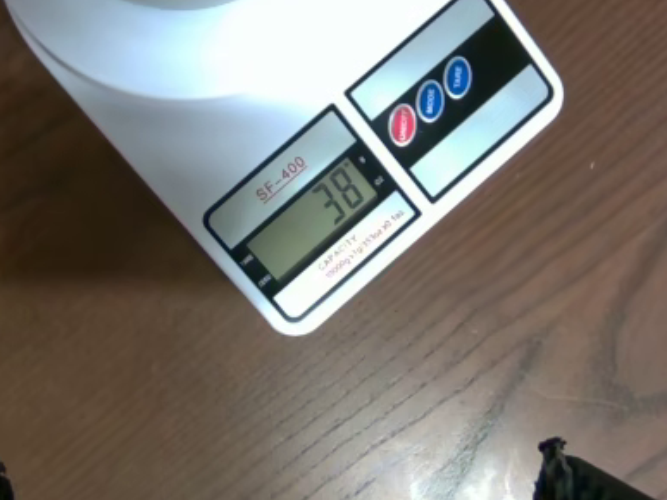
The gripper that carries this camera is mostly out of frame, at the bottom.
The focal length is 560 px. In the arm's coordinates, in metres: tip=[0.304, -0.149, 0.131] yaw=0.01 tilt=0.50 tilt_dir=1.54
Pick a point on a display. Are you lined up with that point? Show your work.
Display: pixel (342, 193)
Going straight down, the gripper lands at: (265, 383)
Error right in the picture ≈ 0.029 m
Error up in the picture ≈ 0.075 m
Picture right, in the arm's axes = (cos(yaw), sin(yaw)) = (cos(0.01), sin(0.01)) = (1.000, 0.010)
Picture up, in the arm's axes = (-sin(yaw), cos(yaw)) = (-0.010, 1.000)
Move = error right · picture right + error up · picture up = 0.029 · (1.000, 0.010) + 0.075 · (-0.010, 1.000) = (0.028, 0.075) m
Goal = tip + move = (0.304, -0.149) + (0.028, 0.075) = (0.332, -0.074) m
Distance to move = √(0.028² + 0.075²) = 0.080 m
Lined up (within 0.02 m)? 0.080 ≥ 0.02, so no
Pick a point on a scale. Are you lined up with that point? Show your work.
Scale: pixel (314, 104)
Going straight down, the gripper lands at: (265, 383)
Error right in the picture ≈ 0.018 m
Error up in the picture ≈ 0.108 m
Picture right, in the arm's axes = (cos(yaw), sin(yaw)) = (cos(0.01), sin(0.01)) = (1.000, 0.010)
Picture up, in the arm's axes = (-sin(yaw), cos(yaw)) = (-0.010, 1.000)
Move = error right · picture right + error up · picture up = 0.018 · (1.000, 0.010) + 0.108 · (-0.010, 1.000) = (0.017, 0.108) m
Goal = tip + move = (0.304, -0.149) + (0.017, 0.108) = (0.321, -0.041) m
Distance to move = √(0.017² + 0.108²) = 0.109 m
Lined up (within 0.02 m)? 0.109 ≥ 0.02, so no
